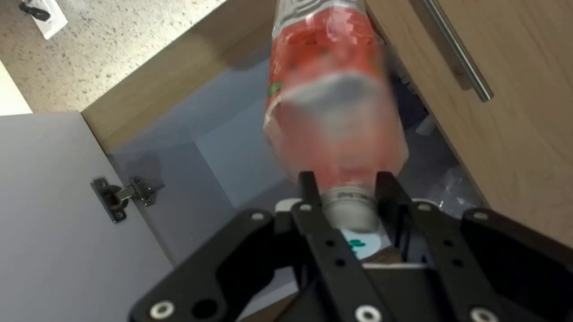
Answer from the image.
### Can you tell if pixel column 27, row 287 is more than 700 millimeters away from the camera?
no

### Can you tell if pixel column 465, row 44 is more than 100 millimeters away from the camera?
yes

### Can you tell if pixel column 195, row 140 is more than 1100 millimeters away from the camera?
no

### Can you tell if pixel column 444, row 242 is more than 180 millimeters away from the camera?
no

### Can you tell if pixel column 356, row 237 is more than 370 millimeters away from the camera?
no

